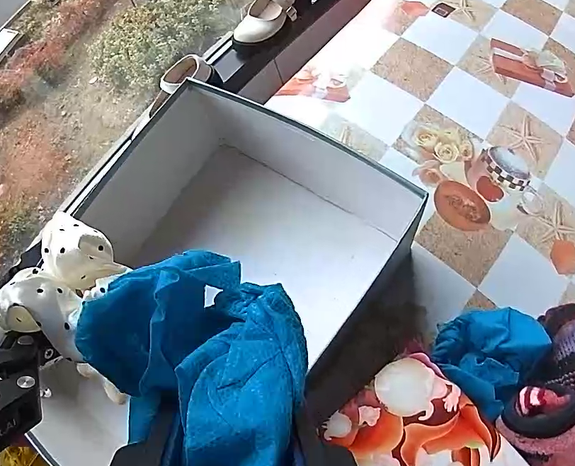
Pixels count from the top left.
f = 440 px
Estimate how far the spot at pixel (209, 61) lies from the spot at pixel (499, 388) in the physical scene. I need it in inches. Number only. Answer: 36.2
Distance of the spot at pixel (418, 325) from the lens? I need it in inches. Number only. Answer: 12.8
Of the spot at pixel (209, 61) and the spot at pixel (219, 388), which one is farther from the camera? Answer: spot at pixel (209, 61)
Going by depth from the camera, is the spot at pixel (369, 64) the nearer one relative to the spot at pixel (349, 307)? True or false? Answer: false
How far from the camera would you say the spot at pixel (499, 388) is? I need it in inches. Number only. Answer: 10.4
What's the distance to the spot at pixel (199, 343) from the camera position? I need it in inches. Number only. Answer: 4.7
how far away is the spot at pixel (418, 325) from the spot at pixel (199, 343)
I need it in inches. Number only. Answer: 9.7
